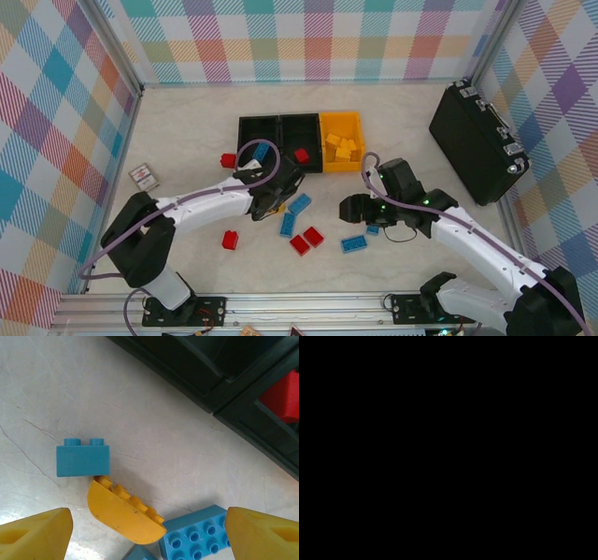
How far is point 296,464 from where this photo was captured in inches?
6.30

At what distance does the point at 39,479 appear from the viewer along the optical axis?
0.13m

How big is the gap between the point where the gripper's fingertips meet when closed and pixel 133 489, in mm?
63

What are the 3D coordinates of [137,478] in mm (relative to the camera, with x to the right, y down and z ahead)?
(-8, 25, 155)

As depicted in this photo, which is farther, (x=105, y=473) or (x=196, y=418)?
(x=196, y=418)

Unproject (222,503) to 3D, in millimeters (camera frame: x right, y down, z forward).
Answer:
(75, 54, 180)

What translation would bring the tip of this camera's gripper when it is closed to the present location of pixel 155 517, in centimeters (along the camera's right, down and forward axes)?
(0.5, 1.4, 3.7)

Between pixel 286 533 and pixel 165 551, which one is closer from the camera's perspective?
pixel 286 533

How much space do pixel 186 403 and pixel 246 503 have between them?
0.12m

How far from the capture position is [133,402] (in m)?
0.15

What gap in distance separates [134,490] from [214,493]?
0.259 ft

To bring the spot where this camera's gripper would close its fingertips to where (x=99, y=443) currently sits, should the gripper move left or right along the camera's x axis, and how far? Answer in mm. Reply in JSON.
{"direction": "left", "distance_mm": 31}

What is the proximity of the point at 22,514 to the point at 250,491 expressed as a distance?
206mm

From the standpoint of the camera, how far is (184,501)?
0.17 metres

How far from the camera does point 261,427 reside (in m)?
0.14

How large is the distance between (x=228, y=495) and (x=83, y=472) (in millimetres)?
142

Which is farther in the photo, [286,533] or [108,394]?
[108,394]

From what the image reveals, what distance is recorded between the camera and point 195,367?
0.12 m

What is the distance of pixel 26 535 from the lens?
6.4 centimetres

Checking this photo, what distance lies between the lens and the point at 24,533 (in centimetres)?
6.8

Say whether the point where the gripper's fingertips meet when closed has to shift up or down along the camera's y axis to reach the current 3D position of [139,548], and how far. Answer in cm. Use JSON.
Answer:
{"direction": "down", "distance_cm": 4.9}

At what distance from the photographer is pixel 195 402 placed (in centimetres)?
14.1

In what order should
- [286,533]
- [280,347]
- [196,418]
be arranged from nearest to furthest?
[286,533] < [280,347] < [196,418]

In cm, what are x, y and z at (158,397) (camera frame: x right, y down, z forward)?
(1.0, -4.4, 15.8)

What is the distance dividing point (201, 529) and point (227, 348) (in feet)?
0.53

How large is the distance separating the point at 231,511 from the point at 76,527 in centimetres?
11.5

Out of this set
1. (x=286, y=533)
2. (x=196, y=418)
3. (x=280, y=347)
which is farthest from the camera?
(x=196, y=418)
